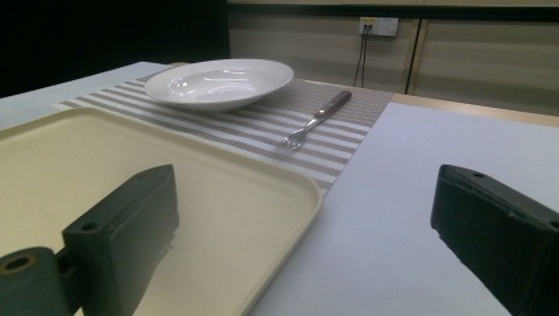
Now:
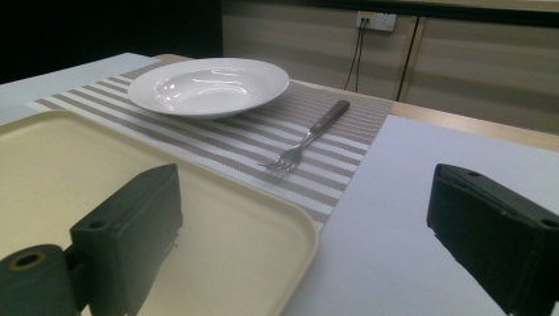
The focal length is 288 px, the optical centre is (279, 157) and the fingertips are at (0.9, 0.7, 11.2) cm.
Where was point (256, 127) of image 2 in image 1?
[263, 116]
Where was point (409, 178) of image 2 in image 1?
[408, 153]
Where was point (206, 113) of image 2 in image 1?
[216, 102]
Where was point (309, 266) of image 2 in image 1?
[310, 224]
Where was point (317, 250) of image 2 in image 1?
[319, 210]
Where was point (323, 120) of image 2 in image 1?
[326, 107]
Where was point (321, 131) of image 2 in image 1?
[324, 116]
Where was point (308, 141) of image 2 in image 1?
[312, 125]
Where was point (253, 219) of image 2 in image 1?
[262, 186]
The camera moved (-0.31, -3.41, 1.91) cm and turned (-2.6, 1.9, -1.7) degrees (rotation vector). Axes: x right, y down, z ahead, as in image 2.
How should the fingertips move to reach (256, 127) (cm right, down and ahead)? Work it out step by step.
Same point in image 1: (263, 116)
Lens distortion: small
With the camera's turn undone = (263, 116) rotated by (2.6, -1.9, 1.7) degrees = (255, 102)
Parallax in y = 102 - 127 = -25 px
Pixels from centre = 102 - 157 = -55 px
Depth = (focal length × move down - pixels from centre × move ahead) / parallax = (288 × (-3.41) - (-55) × 1.91) / (-25) = (-982.08 - (-105.05)) / (-25) = -877.03 / (-25) = 35.1 cm
Right of the camera = (x - centre x) × depth / focal length = (256 - 279) × 35.1 / 288 = -2.8 cm
Down from the camera = (y - centre y) × depth / focal length = (127 - 157) × 35.1 / 288 = -3.7 cm
From the fingertips = (right, down, depth) - fingertips = (-2.8, -3.7, 35.1) - (0.9, 0.7, 11.2) = (-3.7, -4.4, 23.9) cm
If I closed now, would that point be between the fingertips? no
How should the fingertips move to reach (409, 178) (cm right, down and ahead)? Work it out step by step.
Same point in image 1: (408, 153)
Lens distortion: small
With the camera's turn undone = (408, 153) rotated by (2.6, -1.9, 1.7) degrees = (397, 144)
Parallax in y = 144 - 178 = -34 px
Pixels from centre = 144 - 157 = -13 px
Depth = (focal length × move down - pixels from centre × move ahead) / parallax = (288 × (-3.41) - (-13) × 1.91) / (-34) = (-982.08 - (-24.83)) / (-34) = -957.25 / (-34) = 28.2 cm
Right of the camera = (x - centre x) × depth / focal length = (409 - 279) × 28.2 / 288 = 12.7 cm
Down from the camera = (y - centre y) × depth / focal length = (178 - 157) × 28.2 / 288 = 2.1 cm
From the fingertips = (right, down, depth) - fingertips = (12.7, 2.1, 28.2) - (0.9, 0.7, 11.2) = (11.8, 1.4, 17.0) cm
If I closed now, would that point be between the fingertips? no
